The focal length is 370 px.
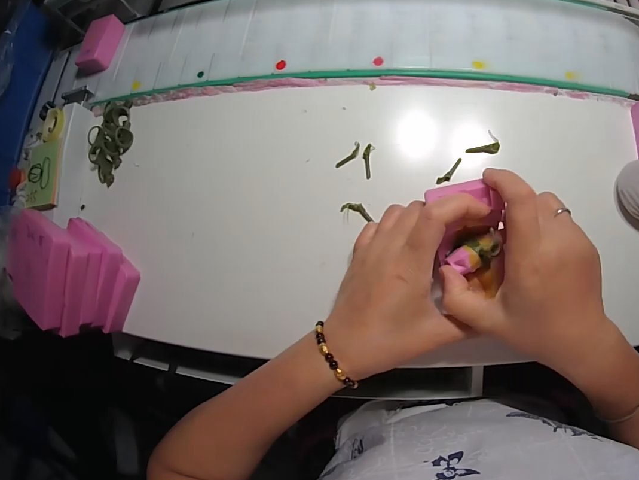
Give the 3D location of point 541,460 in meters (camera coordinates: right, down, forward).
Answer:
(0.132, 0.152, 0.177)

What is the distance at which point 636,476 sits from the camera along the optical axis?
0.129 metres

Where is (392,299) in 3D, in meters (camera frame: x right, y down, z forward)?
(0.046, 0.038, 0.233)

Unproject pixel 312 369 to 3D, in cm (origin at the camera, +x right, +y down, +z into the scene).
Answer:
(-0.8, 8.8, 24.0)

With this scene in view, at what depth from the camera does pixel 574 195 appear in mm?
848

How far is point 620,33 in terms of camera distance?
252 mm

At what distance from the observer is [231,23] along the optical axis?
0.352 metres

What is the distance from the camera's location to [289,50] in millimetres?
332

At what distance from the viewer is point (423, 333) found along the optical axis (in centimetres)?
23.5

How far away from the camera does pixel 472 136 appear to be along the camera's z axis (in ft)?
2.483

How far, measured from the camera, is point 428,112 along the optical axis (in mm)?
740

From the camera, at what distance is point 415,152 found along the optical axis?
0.757 m

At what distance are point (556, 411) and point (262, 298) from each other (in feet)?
1.172
